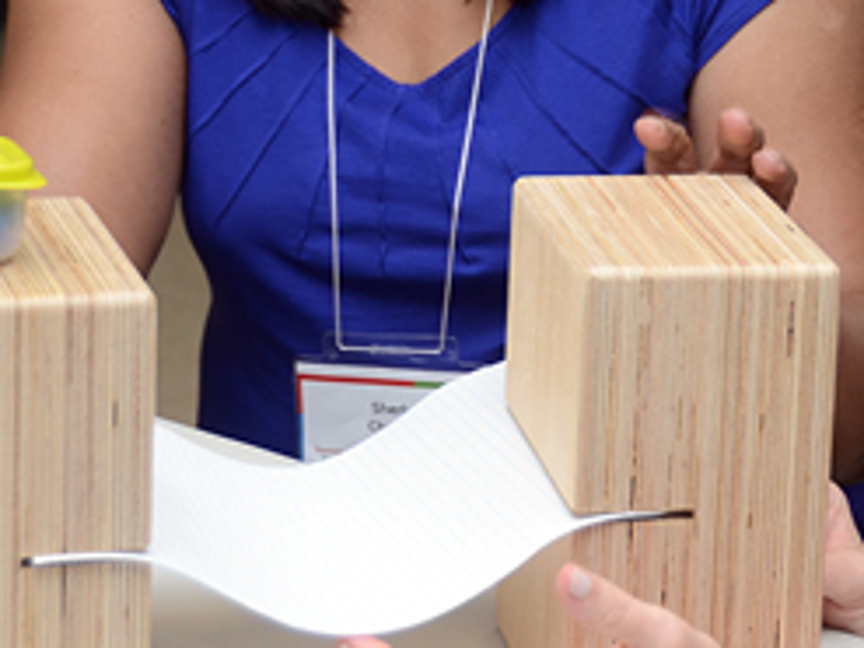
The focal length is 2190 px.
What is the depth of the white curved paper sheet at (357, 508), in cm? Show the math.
Edges: (28, 567), (667, 516)
Real size ≈ 25.5 cm
Apparent size = √((667 − 28)² + (567 − 516)²) = 641 px
Distance = focal length × real size / apparent size = 2190 × 25.5 / 641 = 87.1 cm
